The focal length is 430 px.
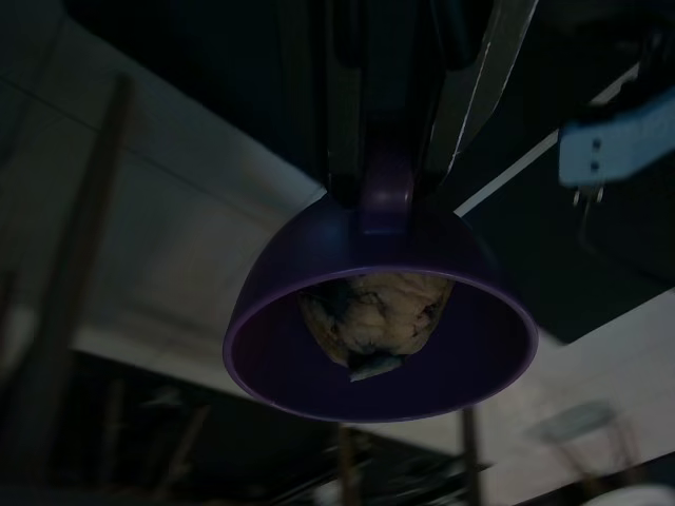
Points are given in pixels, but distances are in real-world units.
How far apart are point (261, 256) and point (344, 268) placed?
52mm

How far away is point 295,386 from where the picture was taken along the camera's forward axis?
14.0 centimetres

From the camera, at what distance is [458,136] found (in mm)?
70

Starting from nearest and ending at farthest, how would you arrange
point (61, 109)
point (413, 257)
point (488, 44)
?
point (488, 44), point (413, 257), point (61, 109)

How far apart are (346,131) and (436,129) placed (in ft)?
0.049

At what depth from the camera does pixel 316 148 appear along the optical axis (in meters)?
0.072

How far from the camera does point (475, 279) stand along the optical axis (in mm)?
86

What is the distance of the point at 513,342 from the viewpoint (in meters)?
0.122

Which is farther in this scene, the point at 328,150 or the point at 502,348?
the point at 502,348

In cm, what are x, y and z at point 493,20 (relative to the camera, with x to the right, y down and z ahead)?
(2.1, -3.1, 5.8)

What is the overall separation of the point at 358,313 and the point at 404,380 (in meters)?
0.046

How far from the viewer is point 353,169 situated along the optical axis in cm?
7.3

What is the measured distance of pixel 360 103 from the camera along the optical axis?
0.205 feet

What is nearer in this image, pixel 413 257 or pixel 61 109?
pixel 413 257

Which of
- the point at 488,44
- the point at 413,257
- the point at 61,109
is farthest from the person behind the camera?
the point at 61,109

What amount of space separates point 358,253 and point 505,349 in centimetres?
6.9

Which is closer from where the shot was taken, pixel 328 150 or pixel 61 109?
pixel 328 150

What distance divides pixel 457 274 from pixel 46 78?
0.965 meters

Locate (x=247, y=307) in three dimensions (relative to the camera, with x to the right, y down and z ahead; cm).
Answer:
(-2.1, 1.3, 9.7)

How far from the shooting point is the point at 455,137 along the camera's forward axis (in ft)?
0.231

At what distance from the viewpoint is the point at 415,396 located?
14.5cm

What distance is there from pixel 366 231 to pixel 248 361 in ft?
0.202

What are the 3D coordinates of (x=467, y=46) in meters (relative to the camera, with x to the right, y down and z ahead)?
(0.018, -0.029, 0.060)
